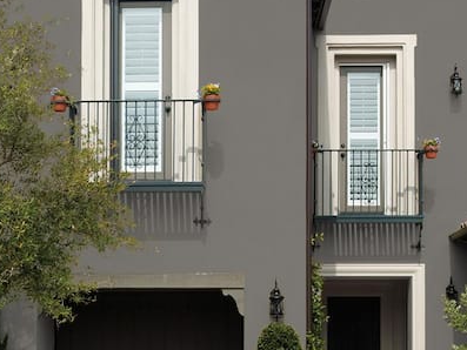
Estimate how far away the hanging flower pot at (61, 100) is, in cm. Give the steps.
Endpoints: (59, 89), (59, 112)
Real size ≈ 27.4 cm
Size in pixels = 112 - 89 = 23 px
Focal length ≈ 1150 px
Distance = focal length × real size / size in pixels = 1150 × 27.4 / 23 = 1370.0 cm
